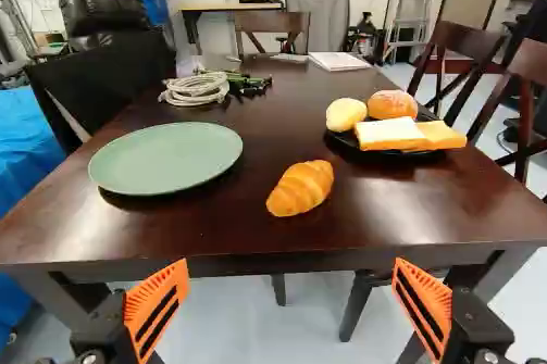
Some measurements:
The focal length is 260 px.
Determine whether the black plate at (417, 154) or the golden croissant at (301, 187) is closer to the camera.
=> The golden croissant, by the look of it.
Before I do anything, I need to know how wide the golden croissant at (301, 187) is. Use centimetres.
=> Around 6.9 cm across.
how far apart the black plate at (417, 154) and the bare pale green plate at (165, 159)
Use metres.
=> It's about 0.441 m.
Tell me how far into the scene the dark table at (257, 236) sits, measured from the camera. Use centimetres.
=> Depth: 32.5 cm.
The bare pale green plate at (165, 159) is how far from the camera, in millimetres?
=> Approximately 459 mm.
